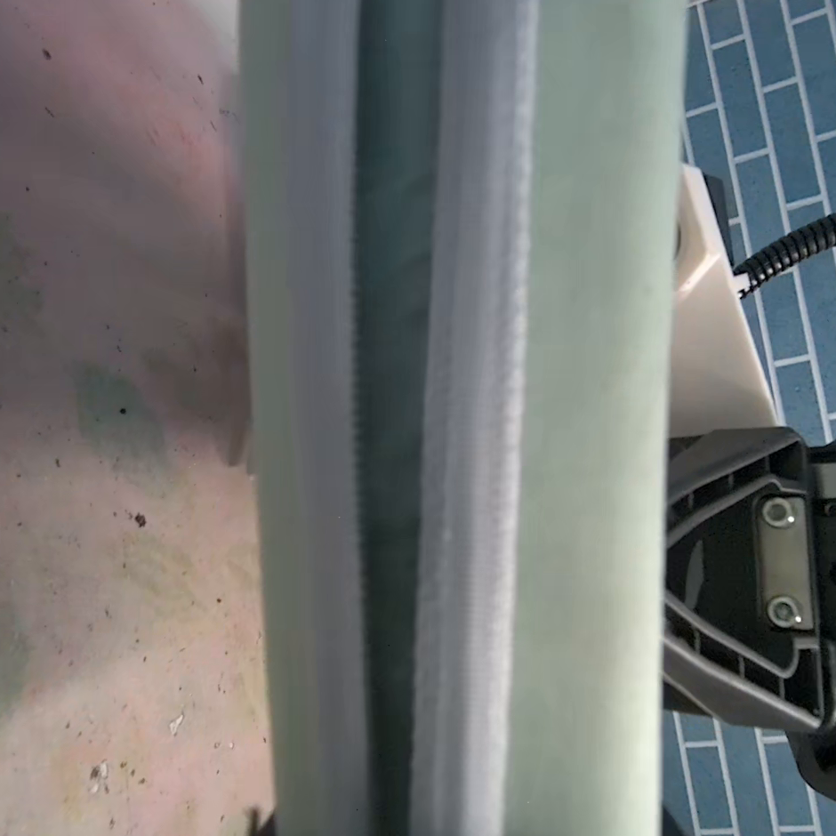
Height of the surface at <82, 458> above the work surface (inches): 0.0
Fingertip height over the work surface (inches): 5.0
